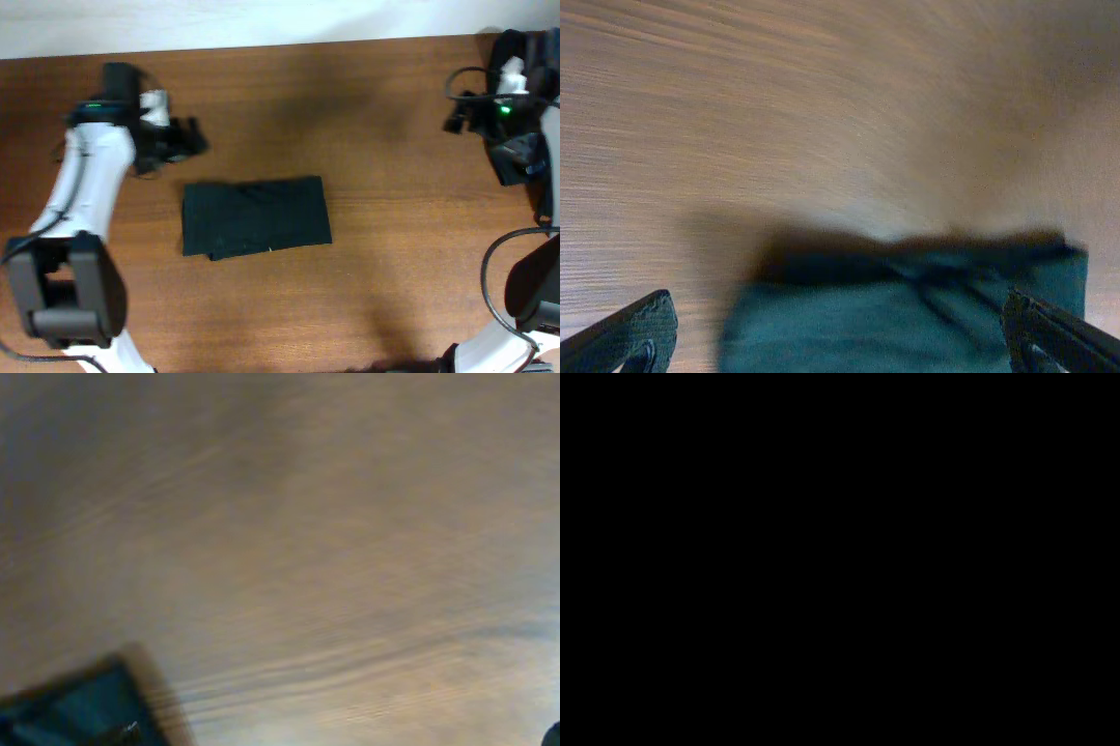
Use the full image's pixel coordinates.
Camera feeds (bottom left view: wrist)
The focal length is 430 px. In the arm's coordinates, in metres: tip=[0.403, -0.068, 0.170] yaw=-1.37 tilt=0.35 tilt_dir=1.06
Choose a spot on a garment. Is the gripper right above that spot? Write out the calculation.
Garment: at (47, 728)
Where the gripper would land: (420, 589)
Error right in the picture ≈ -0.319 m
Error up in the picture ≈ -0.144 m
Picture right, in the arm's axes = (cos(yaw), sin(yaw)) = (cos(-1.37), sin(-1.37)) = (0.199, -0.980)
Picture up, in the arm's axes = (-sin(yaw), cos(yaw)) = (0.980, 0.199)
Move = error right * picture right + error up * picture up = -0.319 * (0.199, -0.980) + (-0.144) * (0.980, 0.199) = (-0.205, 0.284) m
Goal = tip + move = (0.403, -0.068) + (-0.205, 0.284) = (0.198, 0.216) m
Length of the move = sqrt((-0.205)^2 + 0.284^2) = 0.350 m
Lined up (within 0.02 m)? 0.350 >= 0.02, so no
